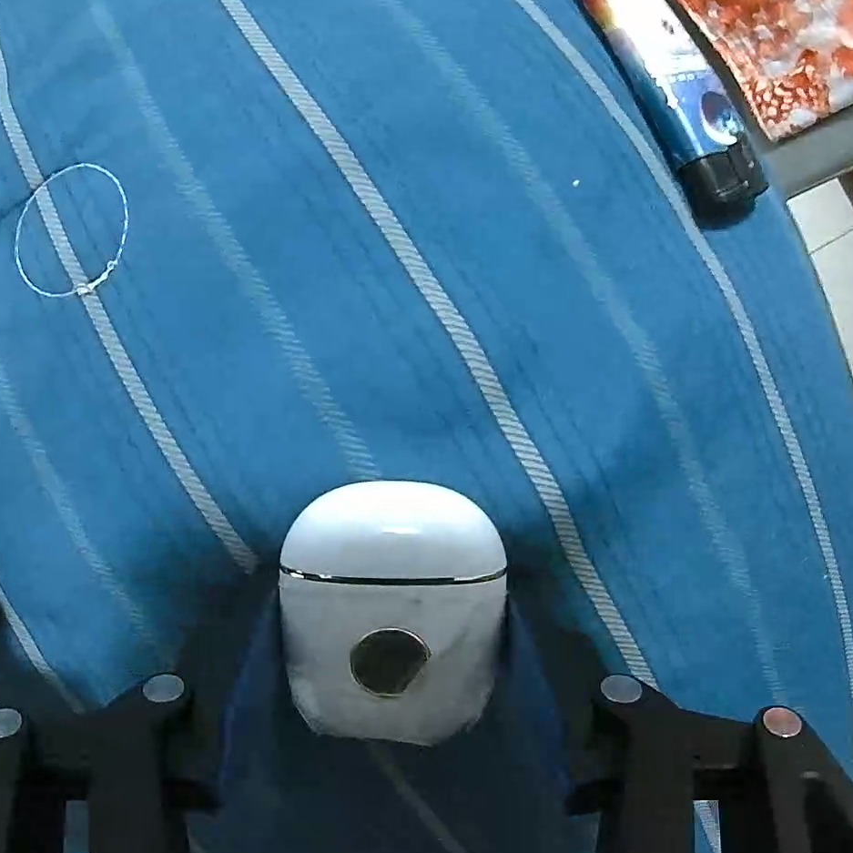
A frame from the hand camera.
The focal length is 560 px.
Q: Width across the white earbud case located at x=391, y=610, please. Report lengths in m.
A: Probably around 0.042 meters.
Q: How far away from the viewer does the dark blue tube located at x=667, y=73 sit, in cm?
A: Somewhere near 10.6 centimeters.
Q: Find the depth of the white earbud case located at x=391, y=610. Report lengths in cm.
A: Close to 9.6 centimeters.
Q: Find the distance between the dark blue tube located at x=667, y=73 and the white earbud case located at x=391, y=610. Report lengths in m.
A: The distance is about 0.140 meters.
